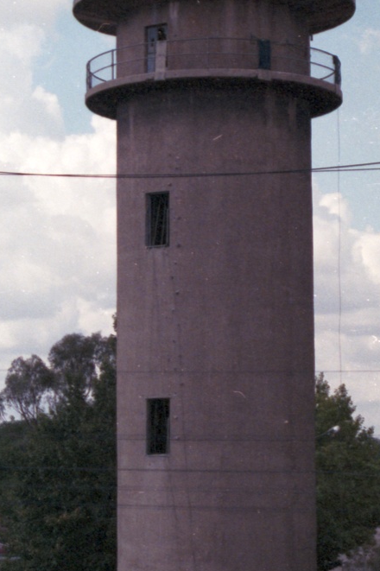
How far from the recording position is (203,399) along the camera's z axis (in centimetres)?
2692

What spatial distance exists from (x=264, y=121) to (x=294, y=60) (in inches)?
65.0

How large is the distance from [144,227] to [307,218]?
369cm

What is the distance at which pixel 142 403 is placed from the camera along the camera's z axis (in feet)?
91.1

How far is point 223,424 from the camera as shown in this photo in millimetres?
26854

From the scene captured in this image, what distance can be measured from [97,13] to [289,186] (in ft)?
20.1

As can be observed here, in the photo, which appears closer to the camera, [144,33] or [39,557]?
[144,33]

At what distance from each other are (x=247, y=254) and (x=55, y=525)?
2127cm

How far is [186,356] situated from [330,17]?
868 centimetres

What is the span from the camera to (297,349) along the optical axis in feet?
91.0

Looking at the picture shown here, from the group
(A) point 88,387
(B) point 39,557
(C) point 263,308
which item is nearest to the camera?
(C) point 263,308

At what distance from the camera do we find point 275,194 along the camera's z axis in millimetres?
27689

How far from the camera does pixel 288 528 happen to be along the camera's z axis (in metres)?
27.5

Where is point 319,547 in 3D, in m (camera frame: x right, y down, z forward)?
(5.27, 10.60, 51.67)

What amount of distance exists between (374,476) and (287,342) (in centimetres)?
3387

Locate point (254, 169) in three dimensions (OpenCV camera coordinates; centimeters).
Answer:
(139, -250, 2746)

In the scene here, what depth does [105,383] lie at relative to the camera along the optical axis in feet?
160

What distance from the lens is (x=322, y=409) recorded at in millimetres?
63074

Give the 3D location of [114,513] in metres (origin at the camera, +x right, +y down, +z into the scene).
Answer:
(-2.65, 8.02, 45.05)

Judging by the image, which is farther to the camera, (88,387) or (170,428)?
(88,387)

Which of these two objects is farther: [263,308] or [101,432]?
[101,432]

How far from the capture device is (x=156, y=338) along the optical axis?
1082 inches

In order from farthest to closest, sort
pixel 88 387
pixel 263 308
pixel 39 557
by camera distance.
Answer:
pixel 88 387, pixel 39 557, pixel 263 308
